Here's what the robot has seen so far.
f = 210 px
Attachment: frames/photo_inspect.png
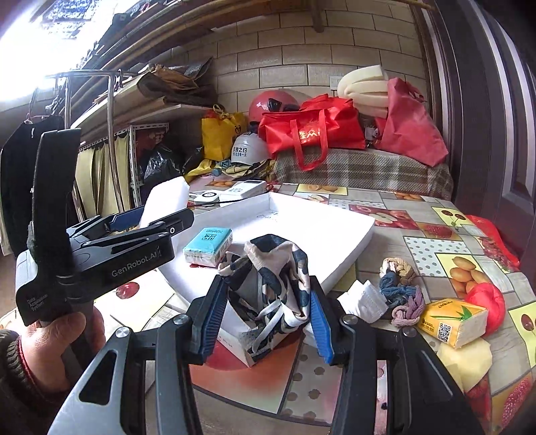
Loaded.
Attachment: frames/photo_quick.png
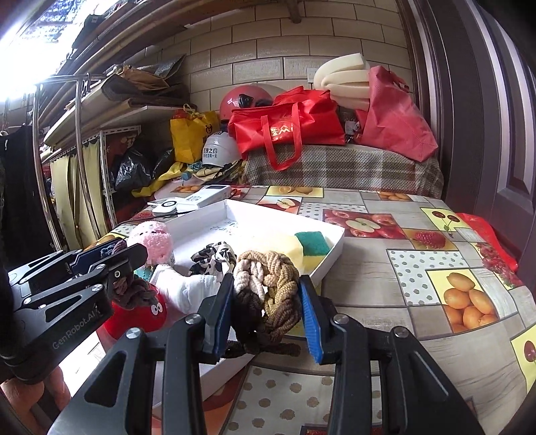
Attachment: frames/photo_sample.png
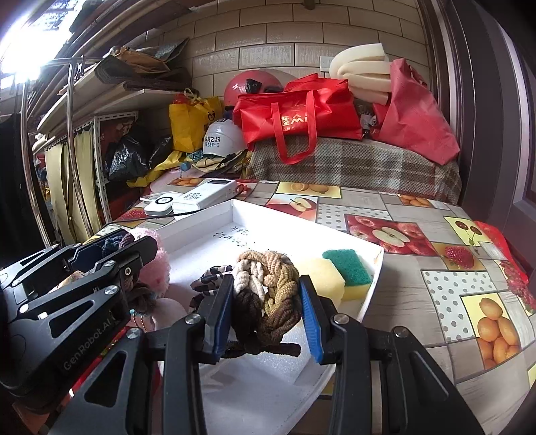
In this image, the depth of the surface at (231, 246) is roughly 0.29 m.
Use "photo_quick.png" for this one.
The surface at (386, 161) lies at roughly 0.57 m from the camera.
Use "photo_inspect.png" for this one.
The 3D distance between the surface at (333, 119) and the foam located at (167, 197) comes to 0.66 m.
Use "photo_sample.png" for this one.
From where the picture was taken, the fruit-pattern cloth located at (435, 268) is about 0.22 m away.
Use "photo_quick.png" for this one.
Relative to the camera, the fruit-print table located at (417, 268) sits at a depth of 0.24 m.
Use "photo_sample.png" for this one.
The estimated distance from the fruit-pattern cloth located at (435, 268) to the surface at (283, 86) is 0.79 m.
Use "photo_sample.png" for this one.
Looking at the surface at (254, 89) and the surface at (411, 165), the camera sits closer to the surface at (411, 165).
